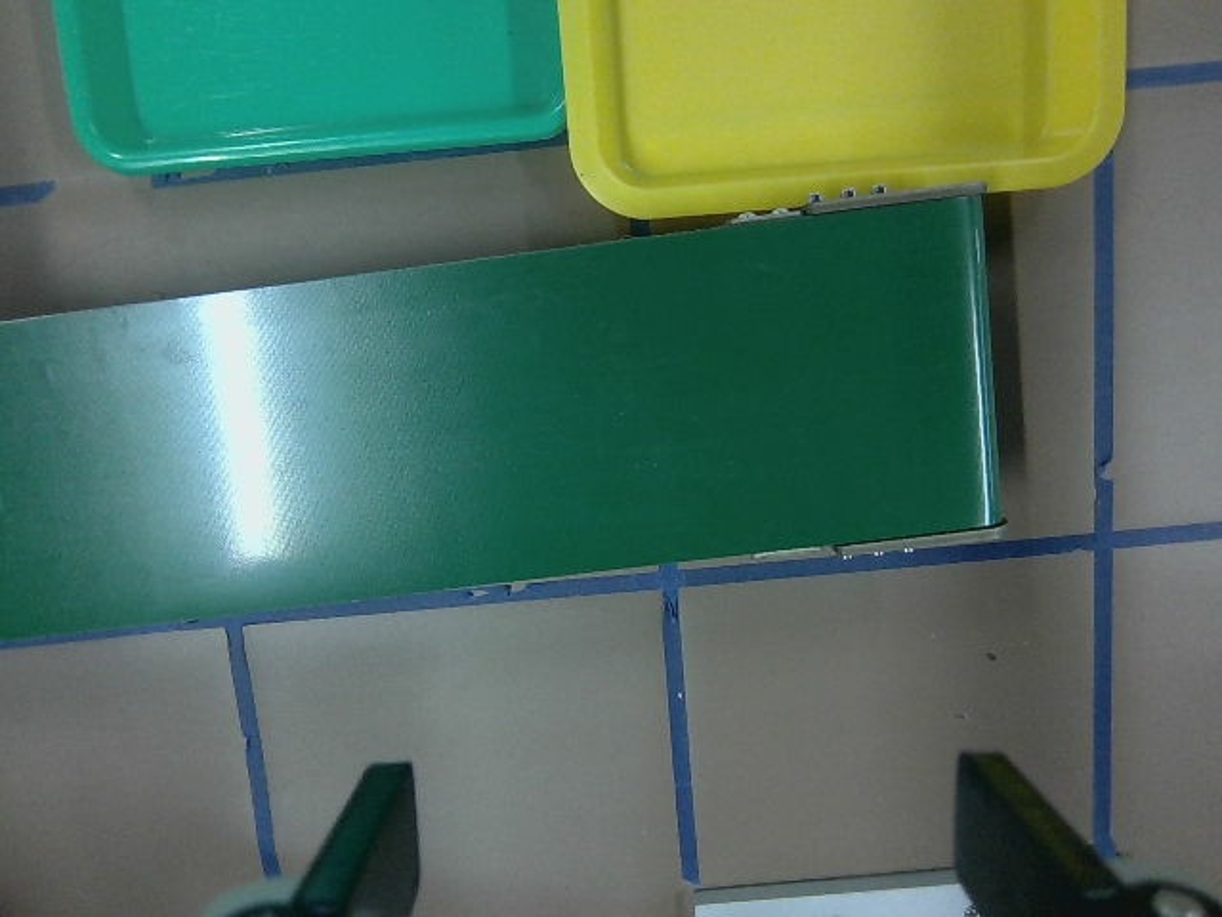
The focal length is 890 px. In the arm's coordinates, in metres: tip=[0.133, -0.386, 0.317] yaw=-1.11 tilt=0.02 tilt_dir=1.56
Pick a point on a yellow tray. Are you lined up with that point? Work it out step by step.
Yellow tray: at (711, 106)
Spot straight below the gripper: (650, 525)
Error right in the picture ≈ 0.035 m
Error up in the picture ≈ 0.205 m
Picture right, in the arm's axes = (cos(yaw), sin(yaw)) = (cos(-1.11), sin(-1.11)) = (0.445, -0.896)
Picture up, in the arm's axes = (-sin(yaw), cos(yaw)) = (0.896, 0.445)
Move = error right * picture right + error up * picture up = 0.035 * (0.445, -0.896) + 0.205 * (0.896, 0.445) = (0.199, 0.060) m
Goal = tip + move = (0.133, -0.386) + (0.199, 0.060) = (0.332, -0.326) m
Distance to move = sqrt(0.199^2 + 0.060^2) = 0.208 m
Lined up (within 0.02 m)? 0.208 >= 0.02, so no
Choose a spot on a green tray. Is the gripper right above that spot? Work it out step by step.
Green tray: at (180, 85)
Spot straight below the gripper: (650, 525)
Error right in the picture ≈ -0.234 m
Error up in the picture ≈ 0.221 m
Picture right, in the arm's axes = (cos(yaw), sin(yaw)) = (cos(-1.11), sin(-1.11)) = (0.445, -0.896)
Picture up, in the arm's axes = (-sin(yaw), cos(yaw)) = (0.896, 0.445)
Move = error right * picture right + error up * picture up = -0.234 * (0.445, -0.896) + 0.221 * (0.896, 0.445) = (0.094, 0.308) m
Goal = tip + move = (0.133, -0.386) + (0.094, 0.308) = (0.227, -0.078) m
Distance to move = sqrt(0.094^2 + 0.308^2) = 0.322 m
Lined up (within 0.02 m)? 0.322 >= 0.02, so no
